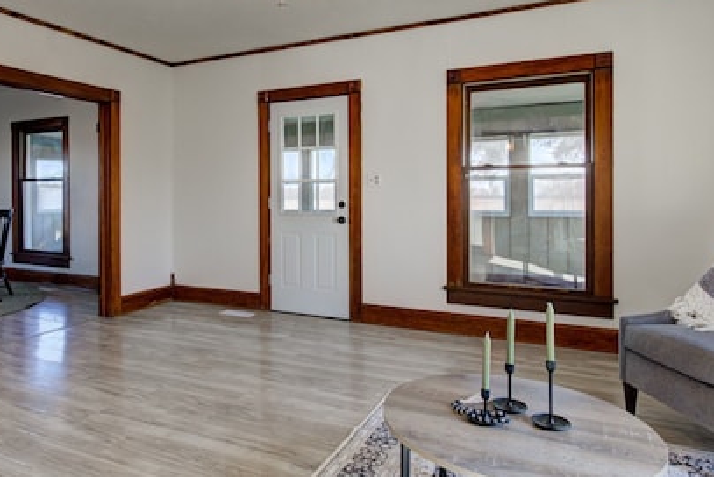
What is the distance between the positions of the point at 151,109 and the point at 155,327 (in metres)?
2.34

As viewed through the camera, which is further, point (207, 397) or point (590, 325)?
point (590, 325)

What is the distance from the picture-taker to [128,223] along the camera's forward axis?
203 inches

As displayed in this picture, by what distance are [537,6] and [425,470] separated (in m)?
3.55

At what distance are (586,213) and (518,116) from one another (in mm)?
921

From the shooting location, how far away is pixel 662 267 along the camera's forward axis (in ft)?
13.8

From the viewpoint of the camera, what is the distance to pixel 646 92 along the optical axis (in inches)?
162

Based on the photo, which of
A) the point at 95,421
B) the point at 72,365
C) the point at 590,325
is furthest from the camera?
the point at 590,325

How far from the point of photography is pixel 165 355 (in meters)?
3.87

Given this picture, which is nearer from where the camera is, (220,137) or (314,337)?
(314,337)

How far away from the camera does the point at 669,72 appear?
4.07 meters

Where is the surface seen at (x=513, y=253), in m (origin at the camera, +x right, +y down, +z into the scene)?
(1.25, 0.10, 4.63)

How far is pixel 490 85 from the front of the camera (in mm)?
4543

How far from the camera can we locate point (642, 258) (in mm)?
4232

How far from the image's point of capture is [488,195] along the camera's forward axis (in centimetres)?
464

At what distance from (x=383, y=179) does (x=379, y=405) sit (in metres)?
2.29

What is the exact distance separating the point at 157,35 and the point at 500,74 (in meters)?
3.04

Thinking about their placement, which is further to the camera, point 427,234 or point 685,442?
point 427,234

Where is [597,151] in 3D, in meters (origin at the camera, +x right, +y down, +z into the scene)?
(1.77, -0.67, 4.25)

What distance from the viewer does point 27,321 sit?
466 cm

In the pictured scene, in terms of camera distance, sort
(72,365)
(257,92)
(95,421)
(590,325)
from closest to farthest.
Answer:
(95,421) → (72,365) → (590,325) → (257,92)

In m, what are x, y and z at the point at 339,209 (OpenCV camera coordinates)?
(-0.19, -0.29, 5.07)

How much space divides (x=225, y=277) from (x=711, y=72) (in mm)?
4456
